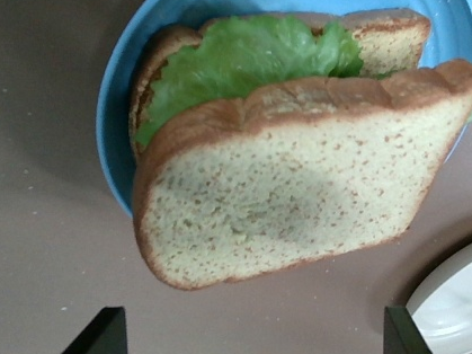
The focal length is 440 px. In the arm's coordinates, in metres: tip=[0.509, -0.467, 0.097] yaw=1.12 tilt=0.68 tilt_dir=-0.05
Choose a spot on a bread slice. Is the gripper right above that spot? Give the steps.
Bread slice: at (314, 168)
Going straight down, the gripper lands at: (238, 256)
Error right in the picture ≈ 0.033 m
Error up in the picture ≈ 0.040 m
Picture right, in the arm's axes = (cos(yaw), sin(yaw)) = (cos(1.12), sin(1.12)) = (0.436, 0.900)
Picture up, in the arm's axes = (-sin(yaw), cos(yaw)) = (-0.900, 0.436)
Move = error right × picture right + error up × picture up = 0.033 × (0.436, 0.900) + 0.040 × (-0.900, 0.436) = (-0.022, 0.047) m
Goal = tip + move = (0.509, -0.467) + (-0.022, 0.047) = (0.487, -0.420) m
Distance to move = √((-0.022)² + 0.047²) = 0.052 m
Lined up (within 0.02 m)? 0.052 ≥ 0.02, so no
